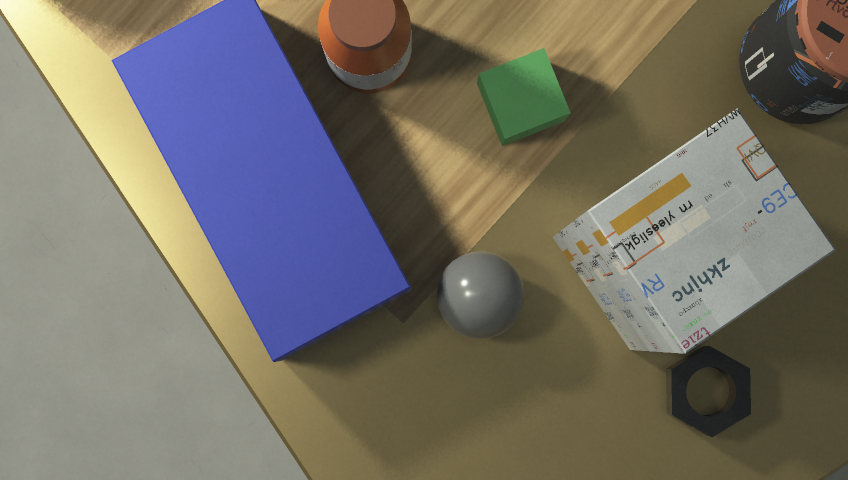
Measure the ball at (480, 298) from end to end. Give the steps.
True size: about 4.2 cm
Edges: (480, 251), (480, 338)
Size in the image = 338 - 251 = 87 px
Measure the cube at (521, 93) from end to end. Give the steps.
True size: about 3.6 cm
Edges: (509, 61), (536, 131)
Size in the image = sqrt((536 - 509)^2 + (131 - 61)^2) = 75 px
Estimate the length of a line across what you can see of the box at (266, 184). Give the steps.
True size: about 16.3 cm
Edges: (180, 23), (343, 327)
Size in the image = sqrt((343 - 180)^2 + (327 - 23)^2) = 345 px
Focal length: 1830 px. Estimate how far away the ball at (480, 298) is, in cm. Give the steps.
Depth = focal length * true size / size in the image = 1830 * 4.2 / 87 = 88.3 cm
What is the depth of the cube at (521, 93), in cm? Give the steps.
Depth = focal length * true size / size in the image = 1830 * 3.6 / 75 = 87.8 cm
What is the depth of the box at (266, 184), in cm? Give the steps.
Depth = focal length * true size / size in the image = 1830 * 16.3 / 345 = 86.5 cm
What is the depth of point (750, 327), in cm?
91.2
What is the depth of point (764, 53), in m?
0.849
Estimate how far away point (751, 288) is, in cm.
71.9
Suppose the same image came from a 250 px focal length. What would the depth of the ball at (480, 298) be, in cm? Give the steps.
Depth = focal length * true size / size in the image = 250 * 4.2 / 87 = 12.1 cm
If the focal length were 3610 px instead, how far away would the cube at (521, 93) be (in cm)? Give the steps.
Depth = focal length * true size / size in the image = 3610 * 3.6 / 75 = 173.3 cm
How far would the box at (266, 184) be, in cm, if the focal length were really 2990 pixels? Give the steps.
Depth = focal length * true size / size in the image = 2990 * 16.3 / 345 = 141.3 cm
